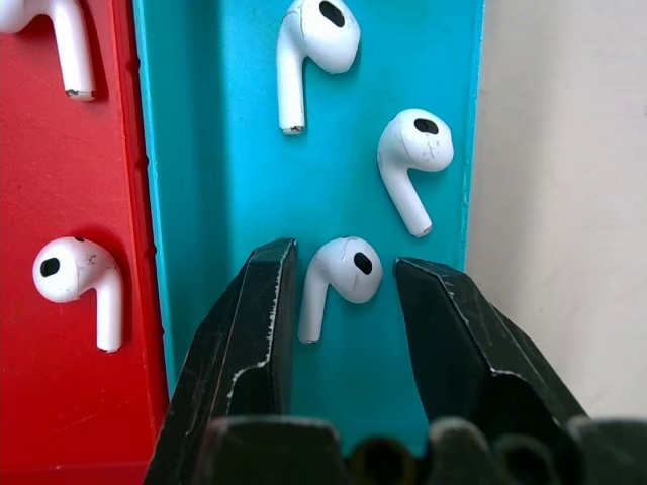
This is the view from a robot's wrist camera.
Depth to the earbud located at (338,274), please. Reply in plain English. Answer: From where the picture was taken, the earbud located at (338,274) is about 3.7 inches away.
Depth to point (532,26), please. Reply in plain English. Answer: From where the picture was taken, point (532,26) is about 4.1 inches away.
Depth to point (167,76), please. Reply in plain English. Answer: From where the picture was taken, point (167,76) is about 3.3 inches away.
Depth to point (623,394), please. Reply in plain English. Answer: From where the picture was taken, point (623,394) is about 5.1 inches away.
